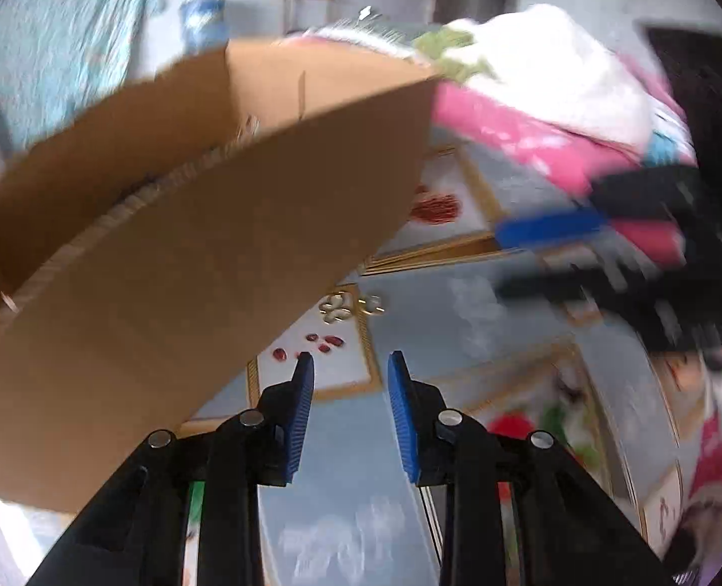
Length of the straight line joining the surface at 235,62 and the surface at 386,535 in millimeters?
380

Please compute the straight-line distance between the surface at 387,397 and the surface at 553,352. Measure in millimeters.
108

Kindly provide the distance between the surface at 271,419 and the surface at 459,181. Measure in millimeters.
255

